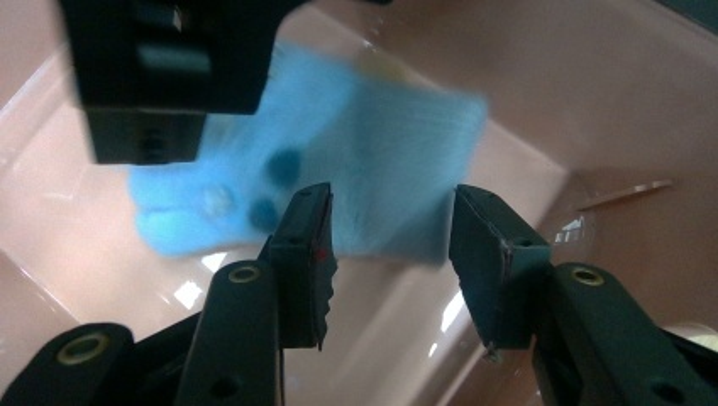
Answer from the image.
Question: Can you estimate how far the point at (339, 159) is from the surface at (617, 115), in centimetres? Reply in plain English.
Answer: About 9.1 cm apart.

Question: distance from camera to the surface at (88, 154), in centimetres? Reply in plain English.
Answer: Approximately 16.7 cm.

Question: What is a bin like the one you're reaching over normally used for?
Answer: It's used for holding and storing things.

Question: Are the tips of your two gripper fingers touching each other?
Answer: No, they're apart.

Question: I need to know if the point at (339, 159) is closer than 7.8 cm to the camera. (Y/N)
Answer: N

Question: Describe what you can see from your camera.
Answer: I'm looking down into a shiny pinkish bin with a soft, light blue fabric item lying in it, which has some darker blue spots. My black gripper fingers are open in the foreground, and another dark part blocks the upper left of the view. The fabric item looks a little blurry.

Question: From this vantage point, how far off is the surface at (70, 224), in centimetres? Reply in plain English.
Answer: Its depth is about 16.2 cm.

